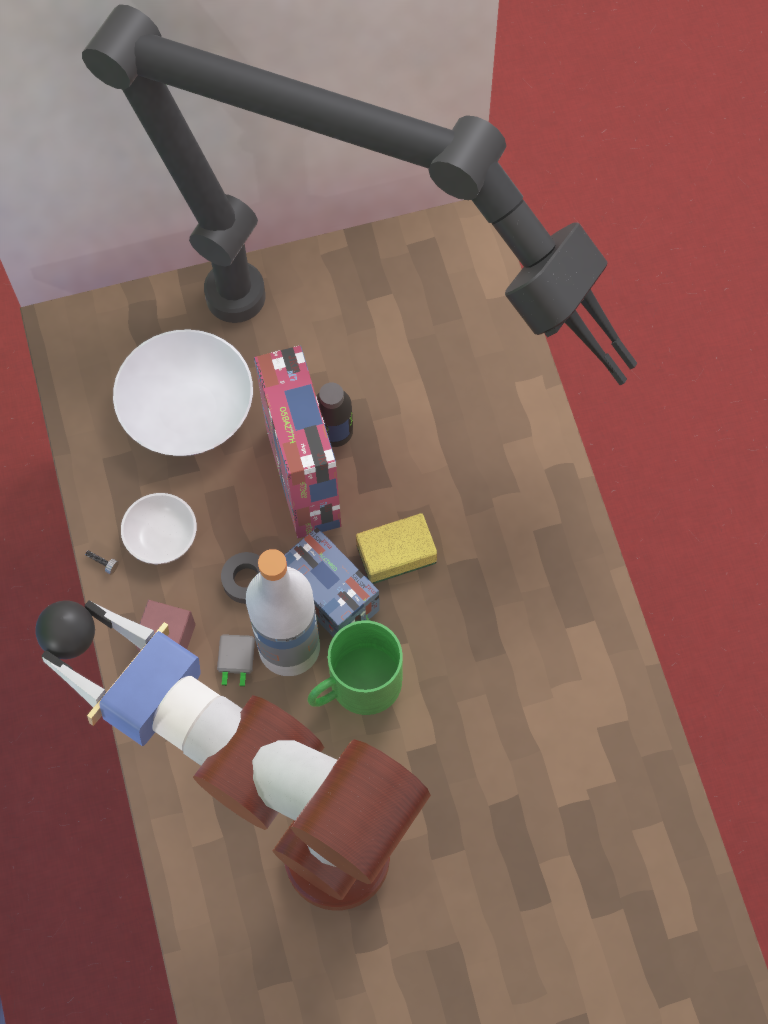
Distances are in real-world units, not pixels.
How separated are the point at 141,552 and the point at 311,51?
65.1cm

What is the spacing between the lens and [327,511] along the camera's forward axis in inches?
81.23

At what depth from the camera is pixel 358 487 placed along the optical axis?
2144mm

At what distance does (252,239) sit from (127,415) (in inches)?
15.17

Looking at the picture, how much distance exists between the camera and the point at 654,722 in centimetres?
202.6

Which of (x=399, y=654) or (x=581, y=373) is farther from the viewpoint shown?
(x=581, y=373)

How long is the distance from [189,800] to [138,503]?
0.38 m

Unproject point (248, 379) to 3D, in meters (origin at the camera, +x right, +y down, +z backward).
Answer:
(-0.174, -0.170, -2.146)

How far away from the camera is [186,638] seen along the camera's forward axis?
204.4cm

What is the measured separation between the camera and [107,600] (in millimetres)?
2090

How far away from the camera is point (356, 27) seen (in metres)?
2.02

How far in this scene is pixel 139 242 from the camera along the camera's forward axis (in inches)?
91.25

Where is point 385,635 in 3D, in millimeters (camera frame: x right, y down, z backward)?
(2, 147, -1990)

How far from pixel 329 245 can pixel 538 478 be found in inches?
17.30

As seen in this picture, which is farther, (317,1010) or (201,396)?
(201,396)

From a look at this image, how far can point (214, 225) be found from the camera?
2046 millimetres

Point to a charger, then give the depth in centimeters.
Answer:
(235, 656), 204.8 centimeters

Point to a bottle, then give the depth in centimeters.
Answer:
(336, 413), 208.7 centimeters

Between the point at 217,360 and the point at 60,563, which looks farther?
the point at 60,563
